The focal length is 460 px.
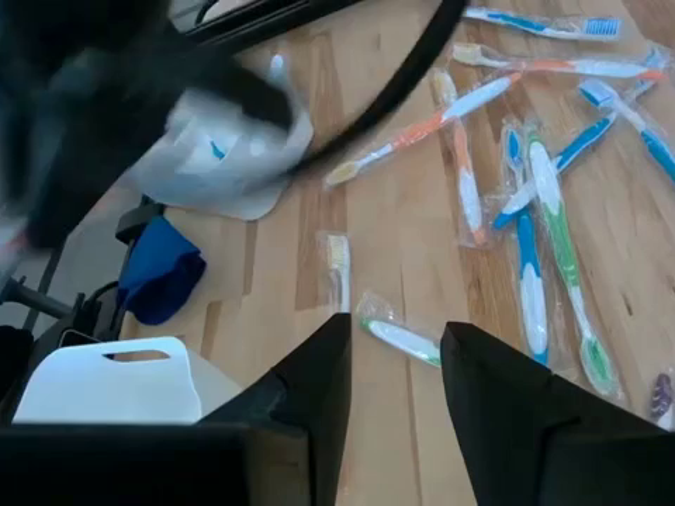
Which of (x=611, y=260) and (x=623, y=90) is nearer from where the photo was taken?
(x=611, y=260)

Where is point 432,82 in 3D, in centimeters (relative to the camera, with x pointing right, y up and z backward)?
(9.1, 16.3, -43.4)

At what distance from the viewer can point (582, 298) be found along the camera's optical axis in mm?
278

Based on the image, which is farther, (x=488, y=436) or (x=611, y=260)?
(x=611, y=260)

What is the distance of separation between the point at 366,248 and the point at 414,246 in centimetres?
4.0

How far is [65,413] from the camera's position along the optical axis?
33.9 cm

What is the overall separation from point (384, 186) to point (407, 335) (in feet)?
0.46

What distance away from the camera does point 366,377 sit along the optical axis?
1.021 ft

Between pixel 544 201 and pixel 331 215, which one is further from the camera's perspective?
pixel 331 215

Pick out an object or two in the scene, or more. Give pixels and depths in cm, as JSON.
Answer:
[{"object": "small green-and-white toothbrush", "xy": [390, 338], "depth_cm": 31.4}]

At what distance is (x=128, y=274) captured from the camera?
405mm

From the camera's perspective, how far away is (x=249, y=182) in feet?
1.30

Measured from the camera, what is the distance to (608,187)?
0.31 meters

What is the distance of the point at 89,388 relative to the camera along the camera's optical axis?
1.140ft

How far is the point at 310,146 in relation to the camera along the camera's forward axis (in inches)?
17.99

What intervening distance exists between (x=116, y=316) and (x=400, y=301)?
281 millimetres

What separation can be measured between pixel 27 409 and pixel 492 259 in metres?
0.34

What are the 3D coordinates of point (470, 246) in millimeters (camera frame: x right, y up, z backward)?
(97, 5, -329)
